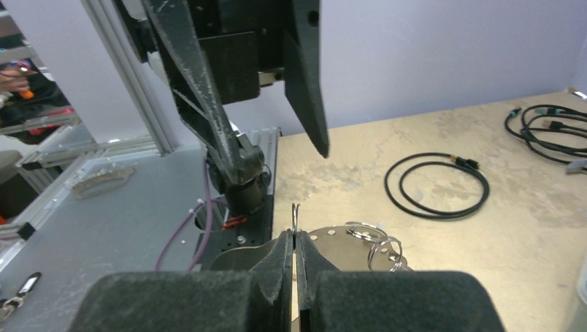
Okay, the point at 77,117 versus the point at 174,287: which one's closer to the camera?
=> point at 174,287
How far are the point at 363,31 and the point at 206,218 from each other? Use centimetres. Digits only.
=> 50.7
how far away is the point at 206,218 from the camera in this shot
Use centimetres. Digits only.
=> 54.8
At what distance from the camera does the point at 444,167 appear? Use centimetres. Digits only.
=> 56.9
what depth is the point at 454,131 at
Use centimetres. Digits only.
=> 65.5
